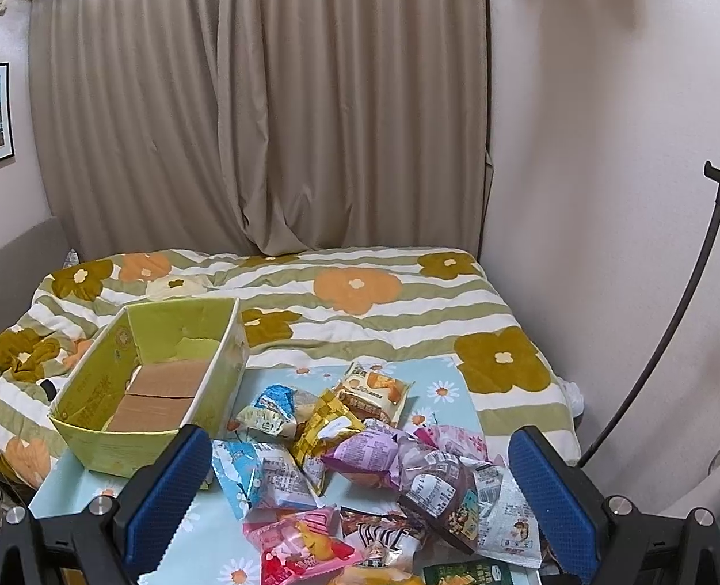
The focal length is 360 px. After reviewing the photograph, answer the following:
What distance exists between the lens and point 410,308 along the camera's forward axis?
42.82 inches

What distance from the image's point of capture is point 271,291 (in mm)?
1179

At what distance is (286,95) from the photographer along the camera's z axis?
1239mm

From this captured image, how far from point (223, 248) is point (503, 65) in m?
1.452

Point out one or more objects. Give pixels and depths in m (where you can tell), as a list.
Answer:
- black lamp stand (670, 333)
- green cardboard box (92, 448): 0.339 m
- daisy-print cloth (236, 569): 0.289 m

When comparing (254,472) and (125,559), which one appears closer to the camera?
(125,559)

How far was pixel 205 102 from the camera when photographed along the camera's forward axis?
47.89 inches

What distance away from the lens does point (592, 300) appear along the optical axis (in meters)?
0.800

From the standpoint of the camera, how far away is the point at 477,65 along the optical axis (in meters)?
1.195

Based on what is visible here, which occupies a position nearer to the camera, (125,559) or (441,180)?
(125,559)

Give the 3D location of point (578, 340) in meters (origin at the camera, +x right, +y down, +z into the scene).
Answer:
(0.619, 0.122, 0.859)

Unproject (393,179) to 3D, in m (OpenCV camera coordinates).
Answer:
(0.146, -0.497, 1.501)

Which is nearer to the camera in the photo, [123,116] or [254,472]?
[254,472]

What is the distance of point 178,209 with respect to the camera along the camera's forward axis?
1.473 metres

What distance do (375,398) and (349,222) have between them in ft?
3.954

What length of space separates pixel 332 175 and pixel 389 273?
1.686ft

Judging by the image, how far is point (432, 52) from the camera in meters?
1.207

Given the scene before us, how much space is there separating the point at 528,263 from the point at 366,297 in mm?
588
